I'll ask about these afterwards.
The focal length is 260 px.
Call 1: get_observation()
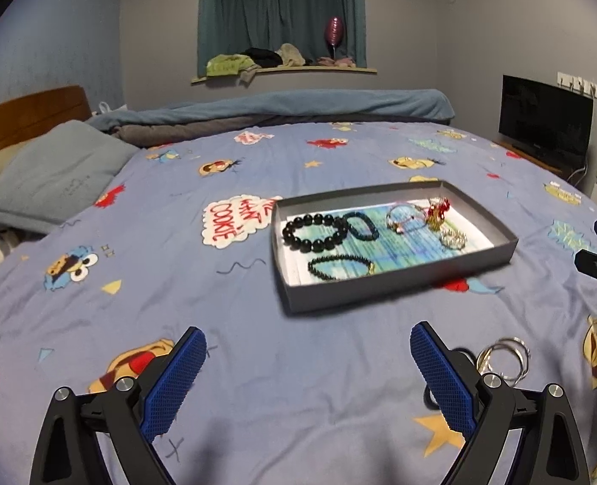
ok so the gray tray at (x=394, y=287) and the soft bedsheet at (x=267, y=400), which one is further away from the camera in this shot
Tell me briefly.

I think the gray tray.

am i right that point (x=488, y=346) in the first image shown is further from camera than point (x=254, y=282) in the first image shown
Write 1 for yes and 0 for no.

0

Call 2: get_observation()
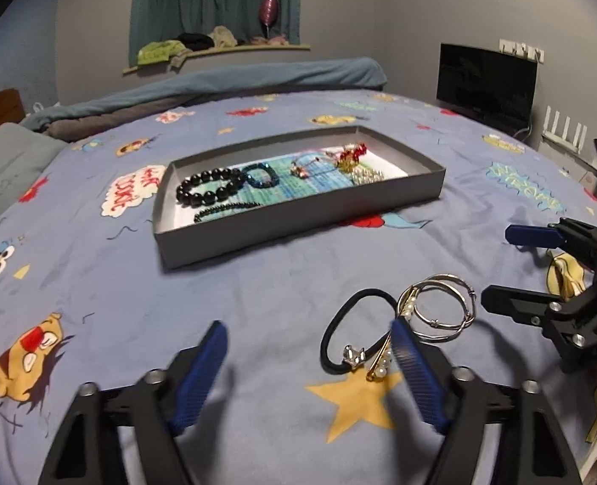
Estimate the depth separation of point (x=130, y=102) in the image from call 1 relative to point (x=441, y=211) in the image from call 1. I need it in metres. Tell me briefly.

Just about 1.364 m.

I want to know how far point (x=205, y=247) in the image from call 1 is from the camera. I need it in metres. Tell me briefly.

0.341 m from the camera.

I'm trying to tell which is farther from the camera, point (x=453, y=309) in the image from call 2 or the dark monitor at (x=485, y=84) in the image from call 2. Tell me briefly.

The dark monitor at (x=485, y=84) in the image from call 2, it's more distant.

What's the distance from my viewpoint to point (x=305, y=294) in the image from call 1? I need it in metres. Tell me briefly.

0.232 m or so.

